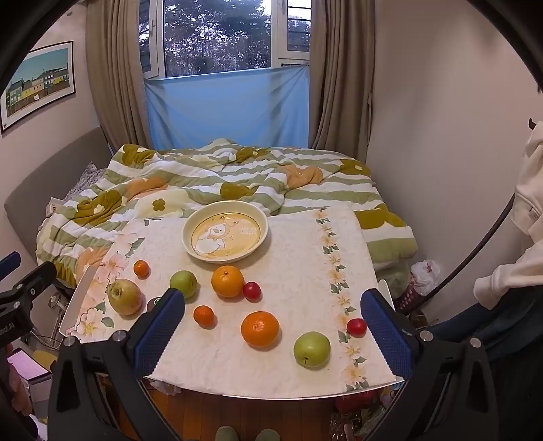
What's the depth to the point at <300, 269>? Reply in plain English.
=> Along the camera's viewing axis, the point at <300, 269> is 412 millimetres out.
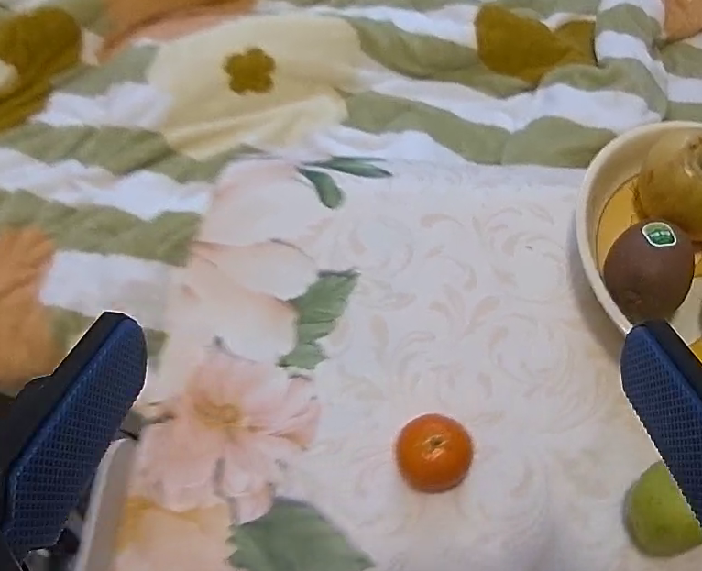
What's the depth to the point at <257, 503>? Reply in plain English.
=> Along the camera's viewing axis, the point at <257, 503> is 275 millimetres out.
